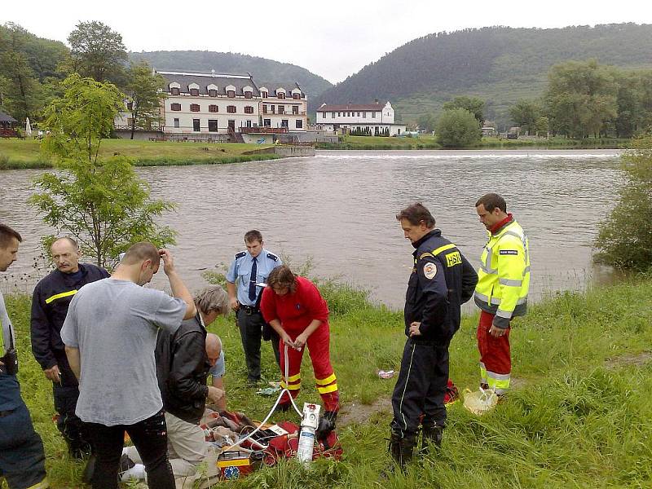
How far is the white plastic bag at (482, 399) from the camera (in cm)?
502.7
